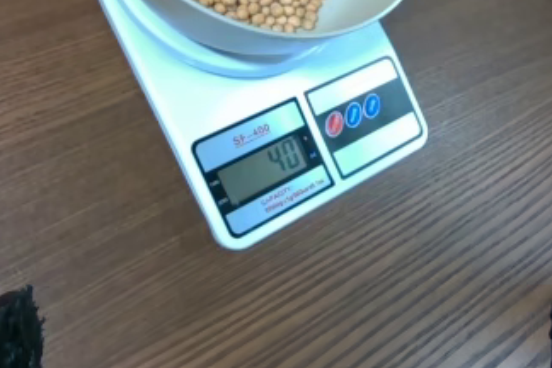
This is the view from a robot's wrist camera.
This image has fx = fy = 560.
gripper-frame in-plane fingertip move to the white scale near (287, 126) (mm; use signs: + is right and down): (-12, 62)
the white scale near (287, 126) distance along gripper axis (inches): 8.1
